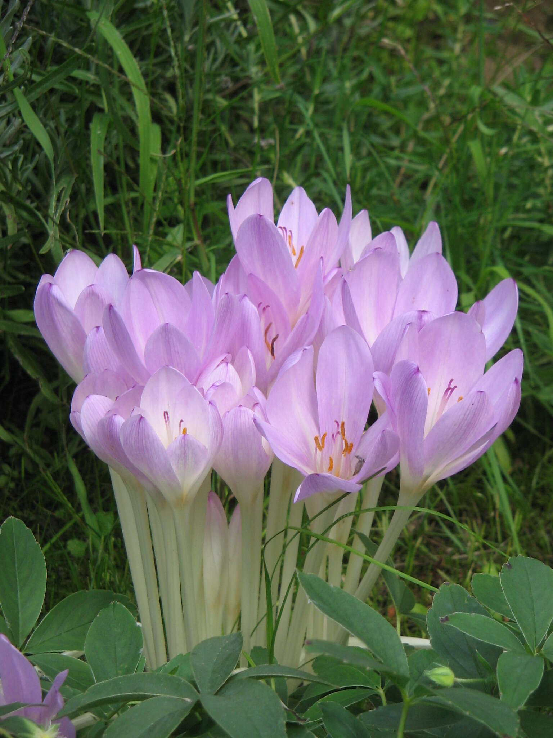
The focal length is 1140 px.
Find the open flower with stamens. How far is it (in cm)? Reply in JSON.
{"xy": [329, 418], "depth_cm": 43.1}
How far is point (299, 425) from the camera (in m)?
0.43
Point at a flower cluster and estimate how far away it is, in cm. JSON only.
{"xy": [274, 400], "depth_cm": 41.9}
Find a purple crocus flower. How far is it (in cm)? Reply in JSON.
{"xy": [447, 401], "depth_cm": 43.3}
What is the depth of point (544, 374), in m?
0.88
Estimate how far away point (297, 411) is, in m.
0.43
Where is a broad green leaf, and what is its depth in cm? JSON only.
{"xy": [138, 99], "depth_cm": 65.7}
